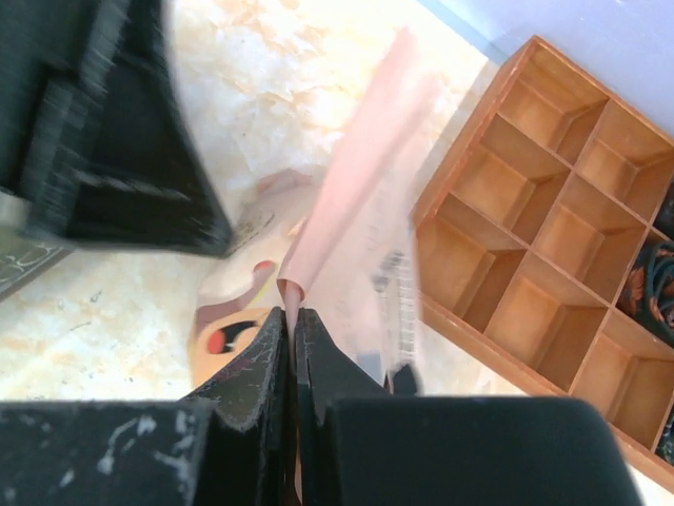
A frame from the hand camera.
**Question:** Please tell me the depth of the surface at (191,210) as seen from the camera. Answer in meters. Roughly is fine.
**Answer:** 0.18 meters

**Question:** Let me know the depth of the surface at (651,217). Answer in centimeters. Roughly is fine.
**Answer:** 41 centimeters

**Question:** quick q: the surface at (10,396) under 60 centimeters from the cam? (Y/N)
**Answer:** Y

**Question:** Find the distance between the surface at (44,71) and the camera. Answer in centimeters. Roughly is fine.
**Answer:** 12 centimeters

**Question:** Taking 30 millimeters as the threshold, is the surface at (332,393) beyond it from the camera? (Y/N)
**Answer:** Y

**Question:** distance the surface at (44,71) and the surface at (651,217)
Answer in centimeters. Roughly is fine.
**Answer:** 45 centimeters

